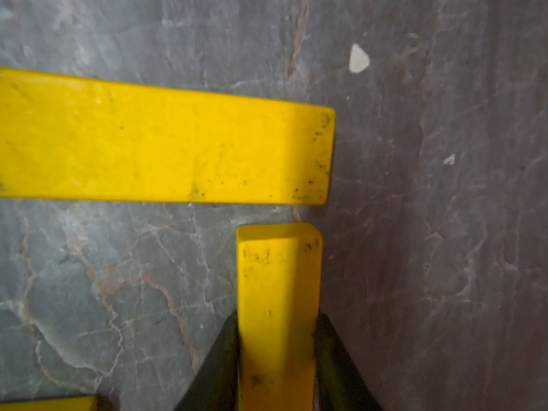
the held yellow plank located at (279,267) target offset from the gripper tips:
Right by 0.1 centimeters / up by 3.0 centimeters / forward by 0.1 centimeters
